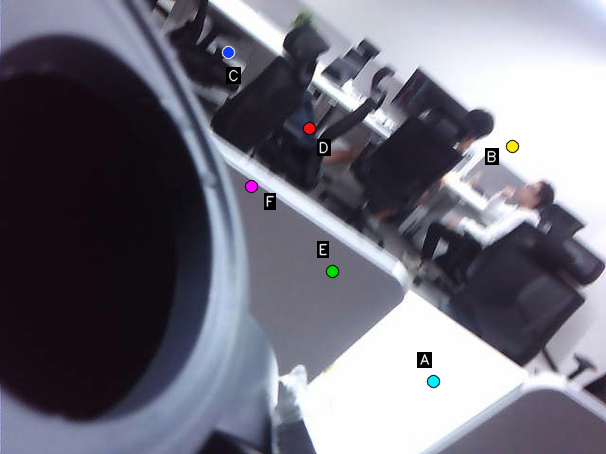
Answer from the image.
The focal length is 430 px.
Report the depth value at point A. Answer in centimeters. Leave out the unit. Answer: 100.9
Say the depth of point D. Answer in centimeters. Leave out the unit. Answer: 233.4
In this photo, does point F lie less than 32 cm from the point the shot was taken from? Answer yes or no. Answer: No
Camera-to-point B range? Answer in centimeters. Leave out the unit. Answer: 382.2
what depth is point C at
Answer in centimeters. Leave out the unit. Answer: 256.5
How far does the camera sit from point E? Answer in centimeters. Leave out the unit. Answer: 45.7
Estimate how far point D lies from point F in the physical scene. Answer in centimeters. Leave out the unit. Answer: 197.6
